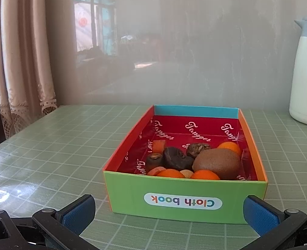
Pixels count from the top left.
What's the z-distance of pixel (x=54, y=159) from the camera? Around 0.366 metres
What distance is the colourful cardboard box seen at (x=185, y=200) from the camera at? Around 0.211 metres
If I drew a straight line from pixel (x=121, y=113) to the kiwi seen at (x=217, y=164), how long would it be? Around 0.361 metres
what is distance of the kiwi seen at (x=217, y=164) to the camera Around 0.260 metres
